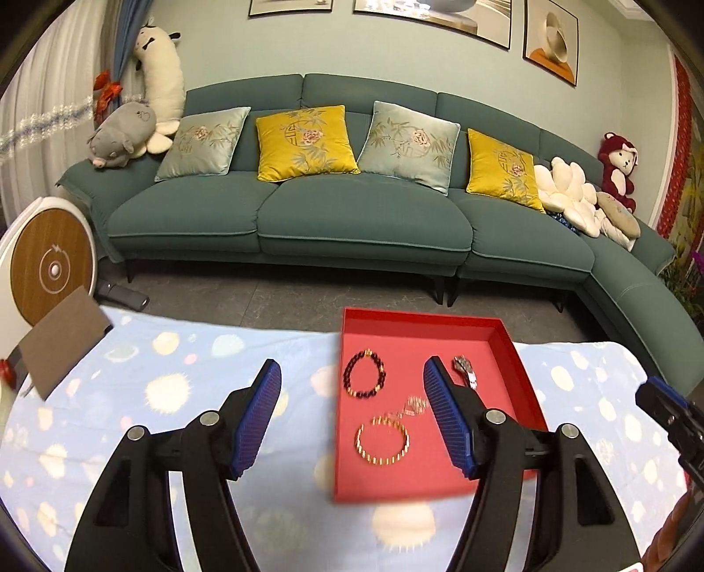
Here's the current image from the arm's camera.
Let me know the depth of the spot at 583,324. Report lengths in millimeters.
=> 1065 millimeters
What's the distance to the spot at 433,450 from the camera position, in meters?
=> 0.259 meters
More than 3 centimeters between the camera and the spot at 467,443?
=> Yes
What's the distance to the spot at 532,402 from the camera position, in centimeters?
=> 26.4 centimeters
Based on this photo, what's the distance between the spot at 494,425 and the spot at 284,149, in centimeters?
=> 116.1 centimeters
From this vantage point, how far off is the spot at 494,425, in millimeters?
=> 69 millimeters
